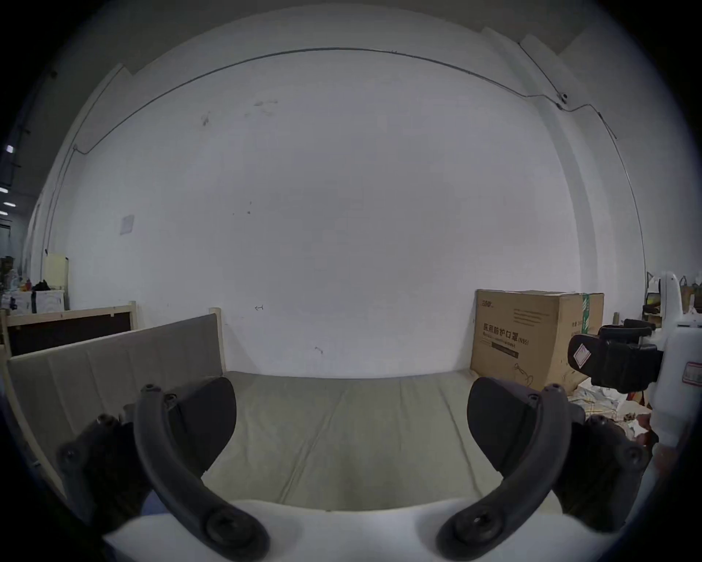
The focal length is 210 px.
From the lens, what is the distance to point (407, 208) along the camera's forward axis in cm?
110.1

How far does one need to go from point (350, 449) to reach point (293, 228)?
40.84 inches

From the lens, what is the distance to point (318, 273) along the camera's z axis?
108.1 cm

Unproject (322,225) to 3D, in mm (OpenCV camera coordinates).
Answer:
(-153, -305, 1082)

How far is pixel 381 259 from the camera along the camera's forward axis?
43.14 inches

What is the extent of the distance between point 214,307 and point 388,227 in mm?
1102

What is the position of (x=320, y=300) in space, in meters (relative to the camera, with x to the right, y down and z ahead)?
(-0.162, 0.099, 1.081)

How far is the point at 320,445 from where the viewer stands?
0.533 meters

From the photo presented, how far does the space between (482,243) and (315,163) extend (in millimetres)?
1123

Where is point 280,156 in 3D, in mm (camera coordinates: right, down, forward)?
(-431, -761, 1070)

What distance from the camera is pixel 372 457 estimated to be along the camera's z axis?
1.570 feet

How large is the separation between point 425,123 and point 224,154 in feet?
4.528

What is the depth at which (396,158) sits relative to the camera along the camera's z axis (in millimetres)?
1099

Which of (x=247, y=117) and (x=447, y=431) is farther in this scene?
(x=247, y=117)

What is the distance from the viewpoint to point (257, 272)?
106.5cm

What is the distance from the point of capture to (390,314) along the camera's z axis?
109.7 centimetres

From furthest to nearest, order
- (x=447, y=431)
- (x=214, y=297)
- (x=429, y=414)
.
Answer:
1. (x=214, y=297)
2. (x=429, y=414)
3. (x=447, y=431)

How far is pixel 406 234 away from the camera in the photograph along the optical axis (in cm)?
110.1

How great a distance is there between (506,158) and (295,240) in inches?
65.83

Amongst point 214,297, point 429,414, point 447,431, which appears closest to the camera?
point 447,431

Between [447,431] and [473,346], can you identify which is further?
[473,346]

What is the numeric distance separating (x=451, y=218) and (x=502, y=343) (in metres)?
0.756
